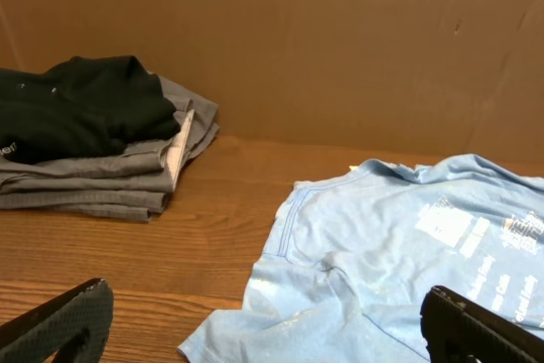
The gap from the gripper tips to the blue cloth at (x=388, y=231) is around 343 millimetres.
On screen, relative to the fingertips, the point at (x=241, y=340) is lower.
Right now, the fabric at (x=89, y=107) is 404 millimetres from the gripper tips.
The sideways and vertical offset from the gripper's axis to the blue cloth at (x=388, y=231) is 146 millimetres to the right and 160 millimetres down.
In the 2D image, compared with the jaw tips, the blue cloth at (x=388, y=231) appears higher.
